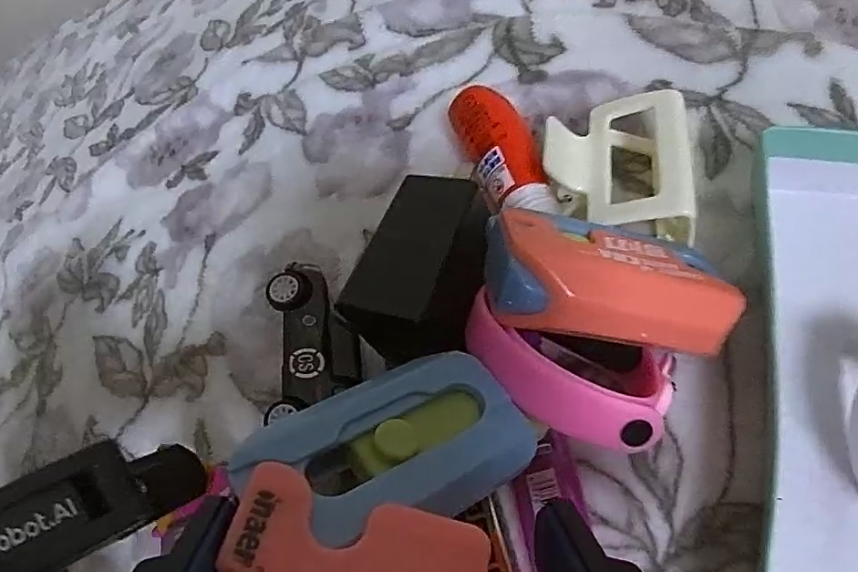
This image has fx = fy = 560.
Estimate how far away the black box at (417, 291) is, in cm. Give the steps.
Physical size ~ 5.9 cm
Edges: (381, 357), (477, 186)
Size in pixels = sqrt((477 - 381)**2 + (357 - 186)**2) = 196 px
Distance = focal length * physical size / size in pixels = 560 * 5.9 / 196 = 16.9 cm
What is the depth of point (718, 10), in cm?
17.9
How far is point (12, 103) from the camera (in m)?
0.510
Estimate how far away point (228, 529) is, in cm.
10.0
